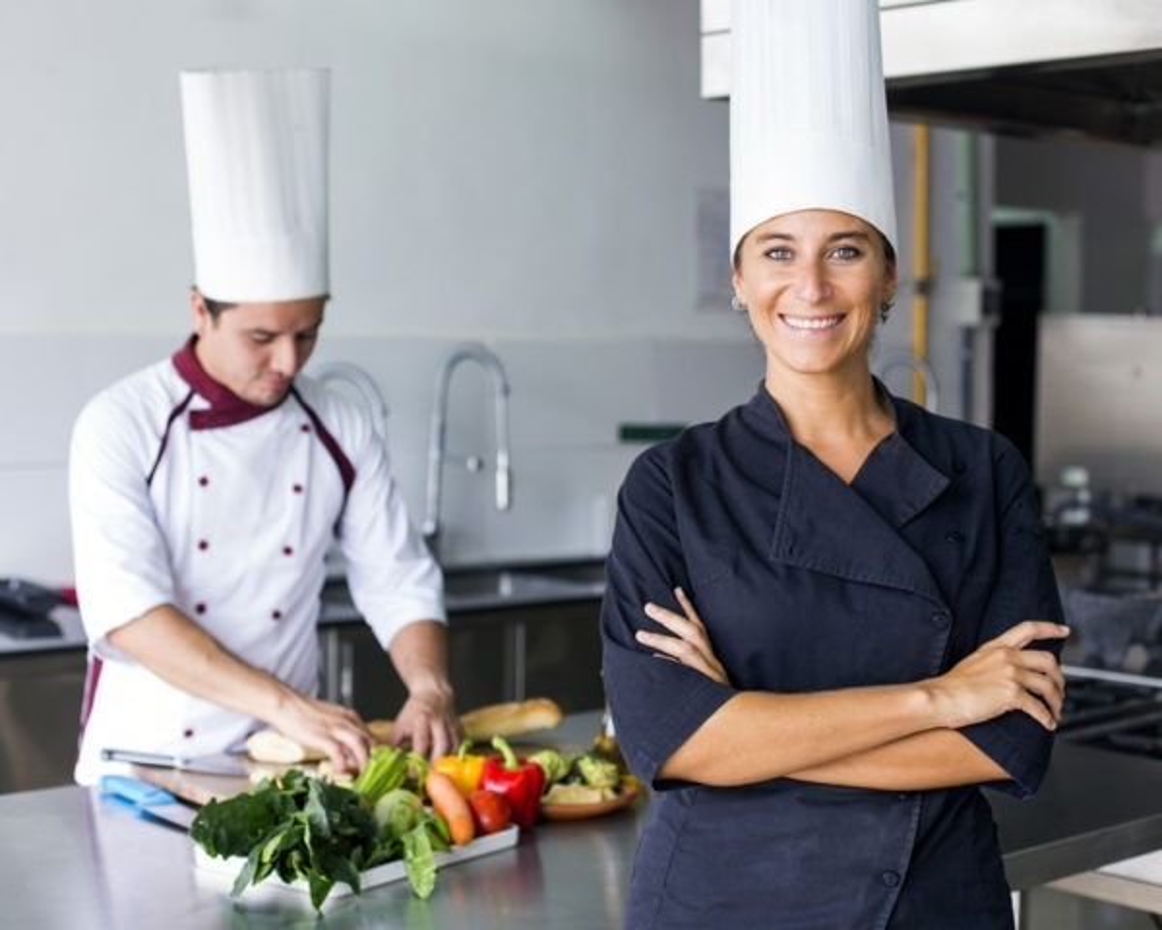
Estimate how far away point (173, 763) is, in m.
2.533
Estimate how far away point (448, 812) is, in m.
2.166
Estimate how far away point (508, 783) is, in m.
2.262
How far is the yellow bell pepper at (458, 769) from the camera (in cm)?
227.9
